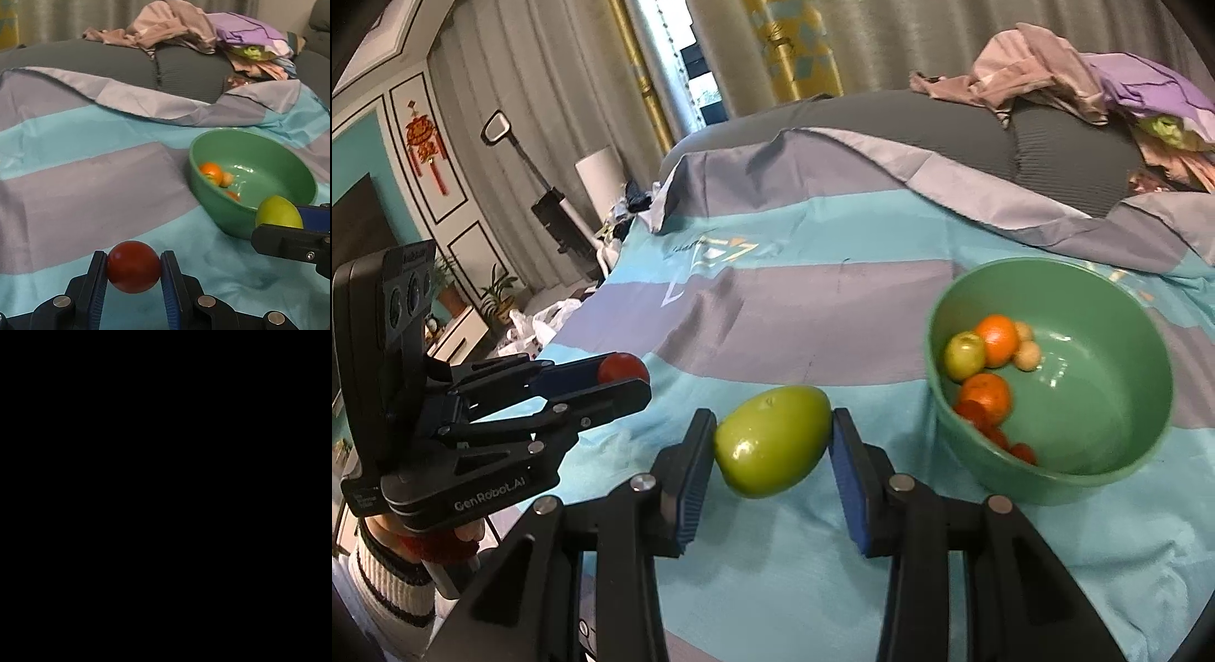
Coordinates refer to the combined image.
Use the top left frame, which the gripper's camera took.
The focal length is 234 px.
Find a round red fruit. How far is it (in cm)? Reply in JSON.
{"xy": [135, 266], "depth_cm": 10.6}
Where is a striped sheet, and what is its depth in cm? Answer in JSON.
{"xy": [23, 202], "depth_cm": 32.0}
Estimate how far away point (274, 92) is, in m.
0.57
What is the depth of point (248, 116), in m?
0.57
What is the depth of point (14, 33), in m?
0.70
